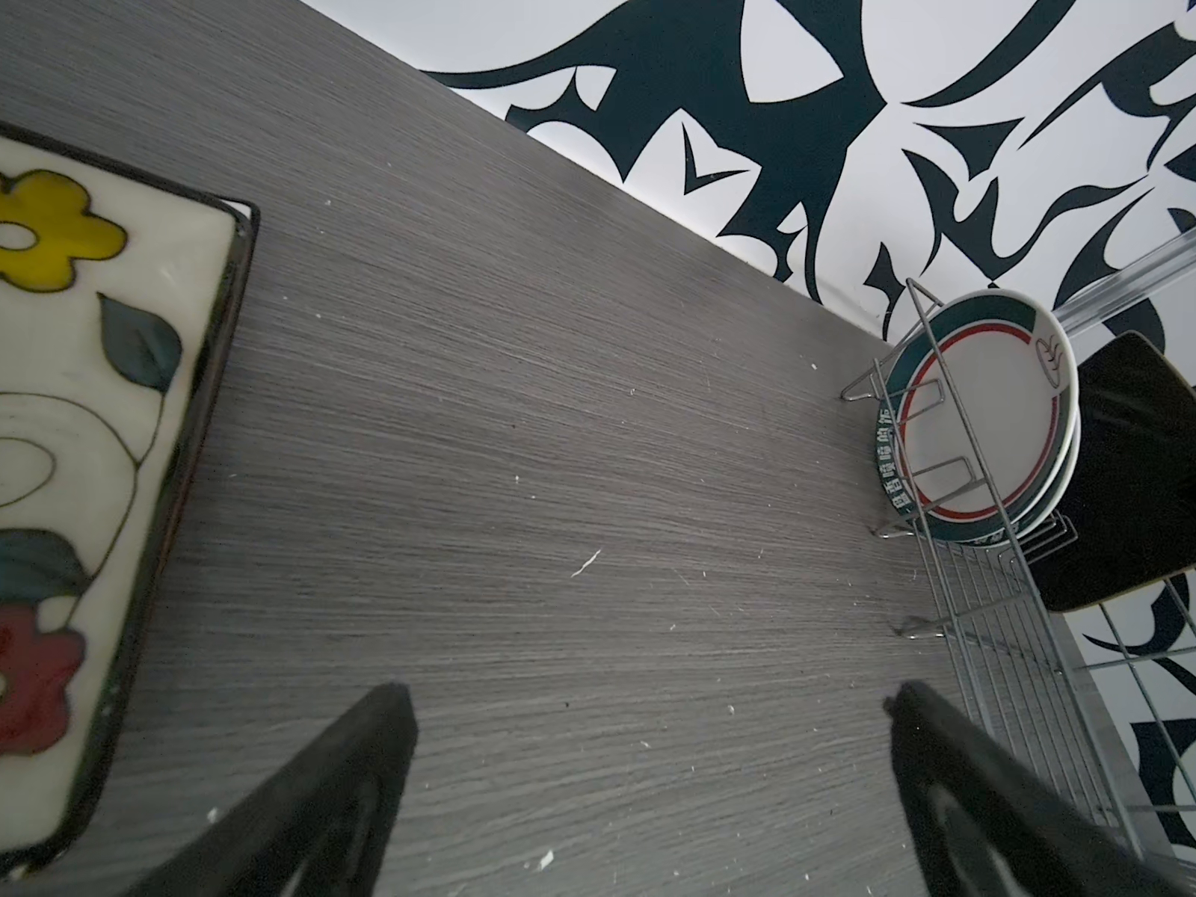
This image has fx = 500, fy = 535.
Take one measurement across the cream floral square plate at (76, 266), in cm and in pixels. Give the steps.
True size ≈ 21.3 cm
Opposite edges: (82, 152), (82, 827)
Size in the image = 827 − 152 = 675 px
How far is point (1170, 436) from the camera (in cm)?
44.1
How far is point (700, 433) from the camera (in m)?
0.374
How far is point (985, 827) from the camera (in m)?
0.070
